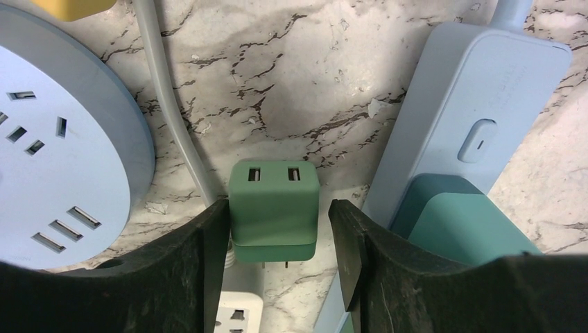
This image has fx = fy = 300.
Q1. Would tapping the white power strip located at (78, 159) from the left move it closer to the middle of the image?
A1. yes

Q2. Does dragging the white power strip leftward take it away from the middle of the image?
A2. yes

